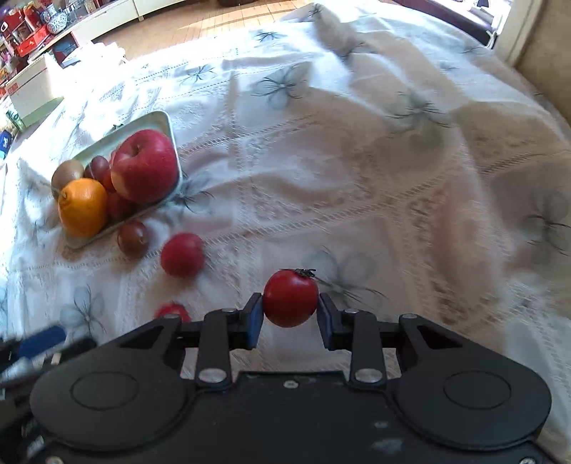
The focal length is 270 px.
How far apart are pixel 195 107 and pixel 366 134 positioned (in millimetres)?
228

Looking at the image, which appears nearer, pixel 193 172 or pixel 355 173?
pixel 355 173

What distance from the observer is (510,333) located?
11.1 cm

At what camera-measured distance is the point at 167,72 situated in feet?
1.270

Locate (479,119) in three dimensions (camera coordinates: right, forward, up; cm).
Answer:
(17.1, 18.3, 10.6)

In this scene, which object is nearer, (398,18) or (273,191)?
(273,191)

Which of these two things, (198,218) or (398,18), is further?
(398,18)

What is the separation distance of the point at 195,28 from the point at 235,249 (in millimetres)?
1894

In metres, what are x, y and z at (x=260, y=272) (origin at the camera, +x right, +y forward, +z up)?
(-0.027, 0.222, -0.032)

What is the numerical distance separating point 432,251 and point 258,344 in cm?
16.0

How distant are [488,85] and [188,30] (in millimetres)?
1884

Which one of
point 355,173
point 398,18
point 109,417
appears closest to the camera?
point 109,417

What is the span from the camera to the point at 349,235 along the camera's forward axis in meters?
0.228

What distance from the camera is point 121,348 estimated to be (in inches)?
2.42

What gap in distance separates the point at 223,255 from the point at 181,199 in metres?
0.087

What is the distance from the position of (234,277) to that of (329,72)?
27.7cm

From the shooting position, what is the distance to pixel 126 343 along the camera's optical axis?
0.213 feet

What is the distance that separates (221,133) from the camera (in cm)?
28.4

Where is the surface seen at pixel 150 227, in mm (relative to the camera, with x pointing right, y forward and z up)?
(-151, 254, 8)

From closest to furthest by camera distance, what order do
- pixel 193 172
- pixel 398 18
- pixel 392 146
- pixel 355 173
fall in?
1. pixel 392 146
2. pixel 355 173
3. pixel 193 172
4. pixel 398 18

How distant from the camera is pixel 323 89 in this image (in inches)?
10.32

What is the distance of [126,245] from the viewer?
0.740 ft

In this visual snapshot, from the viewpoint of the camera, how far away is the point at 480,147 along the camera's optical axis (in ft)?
0.618
